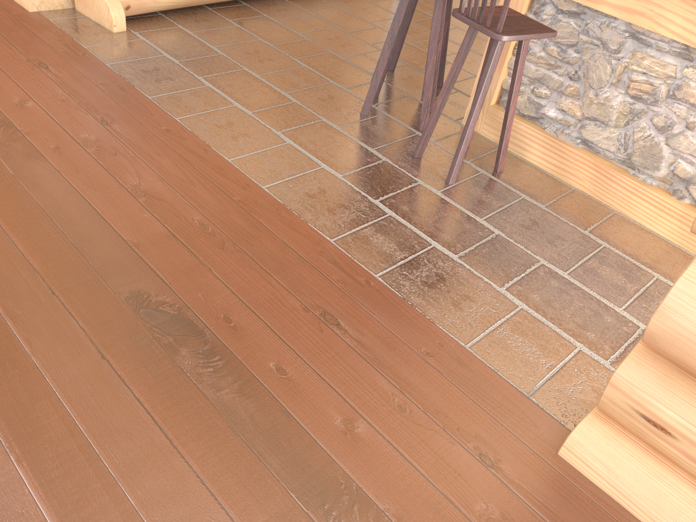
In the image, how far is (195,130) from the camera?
3431mm

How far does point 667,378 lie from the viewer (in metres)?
1.88

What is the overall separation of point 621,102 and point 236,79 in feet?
7.83

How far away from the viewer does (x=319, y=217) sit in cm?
297

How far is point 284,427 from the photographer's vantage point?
79.5 inches

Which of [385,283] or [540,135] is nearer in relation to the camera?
[385,283]

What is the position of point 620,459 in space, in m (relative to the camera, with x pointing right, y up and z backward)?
(0.91, -0.66, -2.01)

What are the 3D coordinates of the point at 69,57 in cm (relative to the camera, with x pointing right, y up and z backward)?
(-179, 131, -388)

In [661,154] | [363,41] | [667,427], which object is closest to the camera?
[667,427]

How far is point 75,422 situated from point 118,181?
1383mm

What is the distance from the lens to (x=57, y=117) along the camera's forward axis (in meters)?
3.30

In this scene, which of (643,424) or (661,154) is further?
(661,154)

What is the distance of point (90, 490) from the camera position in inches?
69.0

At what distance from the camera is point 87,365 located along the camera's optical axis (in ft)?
6.83

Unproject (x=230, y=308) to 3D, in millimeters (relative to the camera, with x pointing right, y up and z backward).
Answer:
(-469, -191, -2398)

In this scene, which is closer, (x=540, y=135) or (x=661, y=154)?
(x=661, y=154)

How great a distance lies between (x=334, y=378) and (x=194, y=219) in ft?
3.55

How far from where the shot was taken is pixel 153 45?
4.24 meters

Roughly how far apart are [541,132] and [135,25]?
302 centimetres

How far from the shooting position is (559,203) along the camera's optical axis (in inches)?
136

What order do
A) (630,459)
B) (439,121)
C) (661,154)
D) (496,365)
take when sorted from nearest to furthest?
(630,459) → (496,365) → (661,154) → (439,121)

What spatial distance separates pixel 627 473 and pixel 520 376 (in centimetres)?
52

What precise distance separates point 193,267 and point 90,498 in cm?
105
